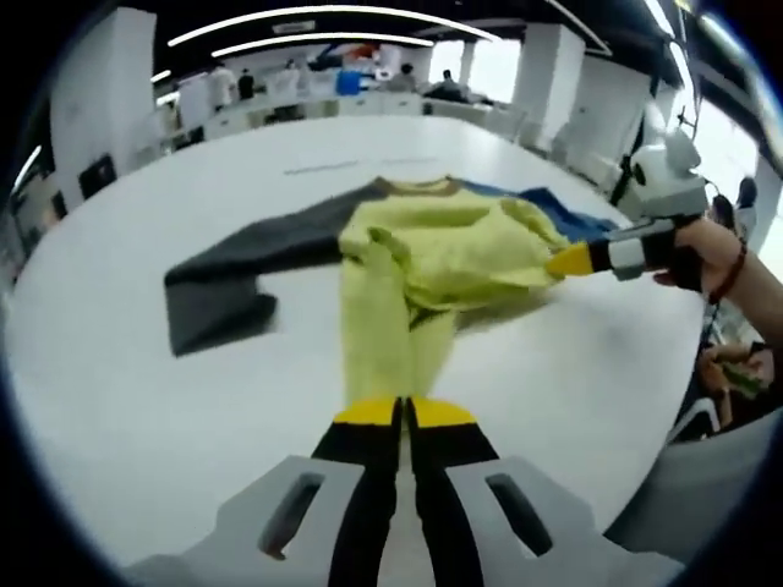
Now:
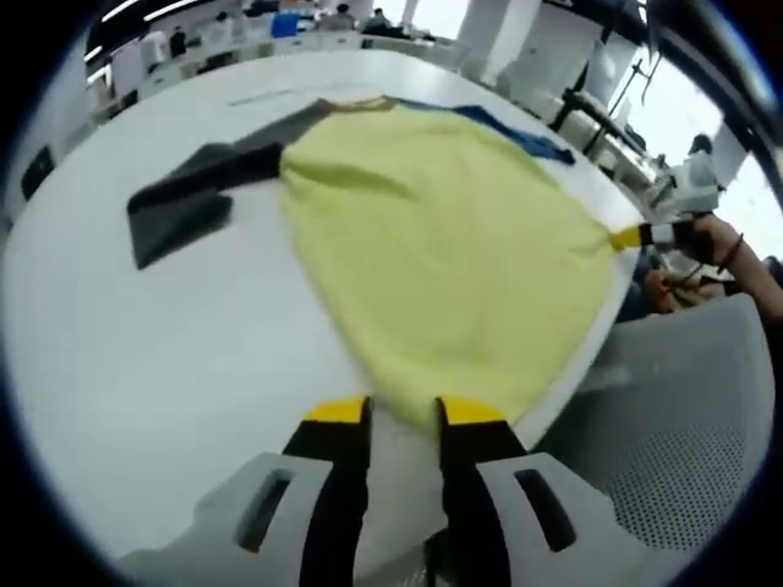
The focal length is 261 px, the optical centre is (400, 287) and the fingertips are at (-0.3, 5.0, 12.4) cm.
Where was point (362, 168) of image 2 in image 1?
[420, 260]
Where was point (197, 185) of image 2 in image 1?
[241, 268]
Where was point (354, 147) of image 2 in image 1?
[412, 236]
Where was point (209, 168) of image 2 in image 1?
[254, 251]
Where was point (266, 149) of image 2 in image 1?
[320, 233]
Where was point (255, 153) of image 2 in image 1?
[308, 237]
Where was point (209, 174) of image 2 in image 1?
[254, 257]
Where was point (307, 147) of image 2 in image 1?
[364, 233]
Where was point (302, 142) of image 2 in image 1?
[359, 227]
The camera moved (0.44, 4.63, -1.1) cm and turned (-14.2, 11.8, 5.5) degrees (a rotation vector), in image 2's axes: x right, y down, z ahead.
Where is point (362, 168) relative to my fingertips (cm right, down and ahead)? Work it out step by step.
In image 1: (420, 260)
Lens distortion: too large to triangulate
Depth by eye ~ 21.1 cm
Right of the camera ~ -3.4 cm
Down from the camera ~ -10.5 cm
From the fingertips = (right, down, depth) - fingertips = (-3.4, -10.5, 21.1) - (-0.3, 5.0, 12.4) = (-3.1, -15.5, 8.7) cm
Would closing now pinch that exact spot? no
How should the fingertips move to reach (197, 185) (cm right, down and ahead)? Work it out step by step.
In image 1: (241, 268)
Lens distortion: too large to triangulate
Depth by eye ~ 17.0 cm
Right of the camera ~ -18.6 cm
Down from the camera ~ -9.4 cm
From the fingertips = (right, down, depth) - fingertips = (-18.6, -9.4, 17.0) - (-0.3, 5.0, 12.4) = (-18.3, -14.4, 4.6) cm
Would closing now pinch that exact spot? no
